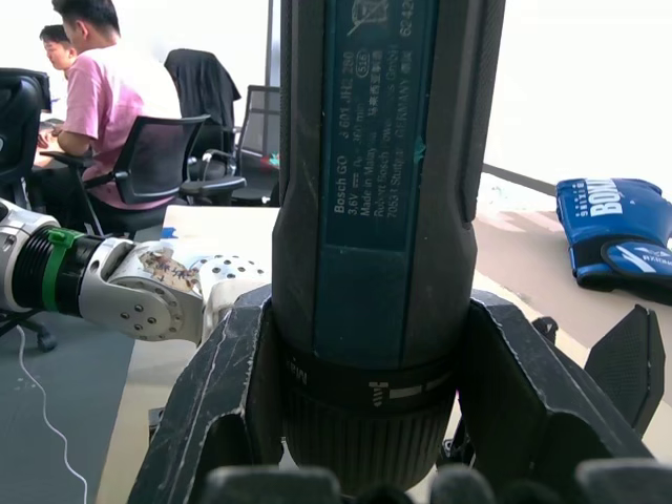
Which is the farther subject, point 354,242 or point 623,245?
point 623,245

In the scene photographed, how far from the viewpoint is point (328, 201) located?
0.209 feet

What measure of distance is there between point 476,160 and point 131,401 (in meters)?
0.270

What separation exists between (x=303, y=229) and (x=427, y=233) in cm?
1.9

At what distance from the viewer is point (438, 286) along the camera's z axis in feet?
0.219

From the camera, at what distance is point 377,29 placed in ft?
0.188

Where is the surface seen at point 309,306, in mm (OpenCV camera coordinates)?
(-5, 10, 69)

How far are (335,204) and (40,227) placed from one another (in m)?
0.276

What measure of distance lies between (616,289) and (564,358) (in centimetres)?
55.8

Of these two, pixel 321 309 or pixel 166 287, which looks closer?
pixel 321 309

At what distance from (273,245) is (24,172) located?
1.416 meters

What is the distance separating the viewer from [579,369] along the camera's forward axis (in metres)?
0.061

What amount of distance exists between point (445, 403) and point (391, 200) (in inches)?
1.68

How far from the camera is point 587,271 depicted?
20.16 inches

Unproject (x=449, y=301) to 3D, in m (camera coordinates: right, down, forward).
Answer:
(0.018, 0.009, 0.069)

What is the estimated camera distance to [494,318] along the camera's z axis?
0.070 metres

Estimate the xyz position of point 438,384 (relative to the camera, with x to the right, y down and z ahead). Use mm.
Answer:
(18, 25, 75)

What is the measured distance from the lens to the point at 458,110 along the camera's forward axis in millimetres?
60

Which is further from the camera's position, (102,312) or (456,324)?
(102,312)

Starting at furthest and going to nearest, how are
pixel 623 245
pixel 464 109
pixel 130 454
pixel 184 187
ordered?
1. pixel 184 187
2. pixel 623 245
3. pixel 130 454
4. pixel 464 109

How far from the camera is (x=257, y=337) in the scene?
0.221ft

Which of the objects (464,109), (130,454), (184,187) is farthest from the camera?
(184,187)

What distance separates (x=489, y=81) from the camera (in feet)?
0.206
